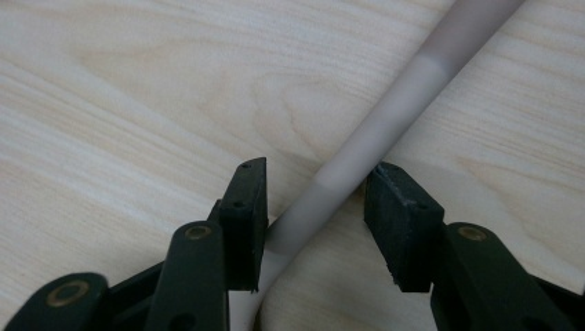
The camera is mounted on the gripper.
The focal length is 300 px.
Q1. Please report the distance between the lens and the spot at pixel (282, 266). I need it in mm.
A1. 93 millimeters from the camera.

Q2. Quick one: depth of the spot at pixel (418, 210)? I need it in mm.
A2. About 67 millimeters from the camera.

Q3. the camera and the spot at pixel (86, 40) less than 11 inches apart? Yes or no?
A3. Yes.

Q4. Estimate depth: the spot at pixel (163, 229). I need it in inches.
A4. About 4.7 inches.

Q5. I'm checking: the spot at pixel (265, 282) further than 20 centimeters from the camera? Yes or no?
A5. No.

